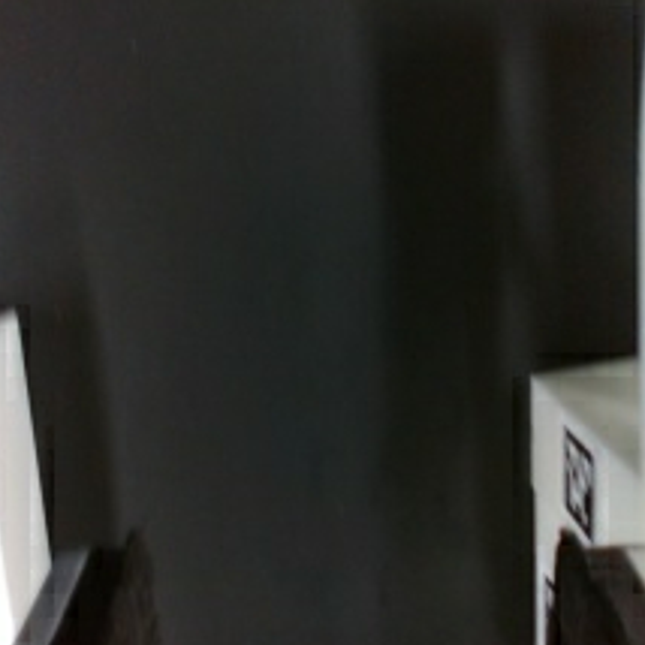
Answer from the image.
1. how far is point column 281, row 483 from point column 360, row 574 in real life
Just about 4.6 centimeters.
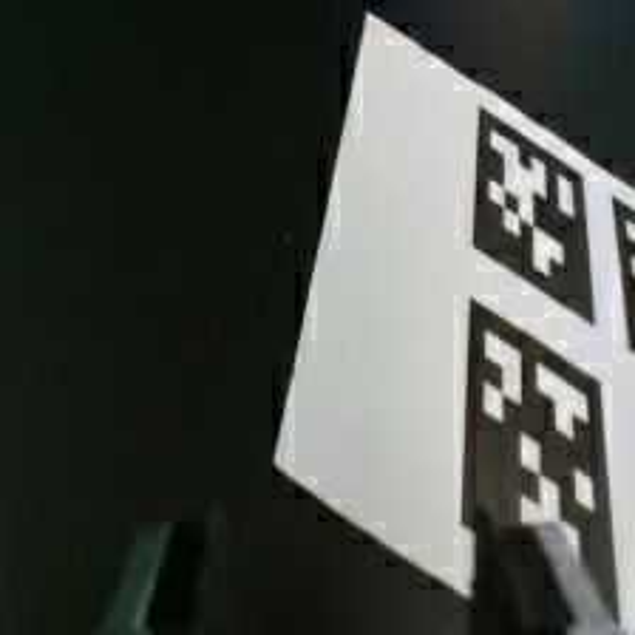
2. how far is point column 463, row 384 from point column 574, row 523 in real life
Just about 3.8 centimeters.
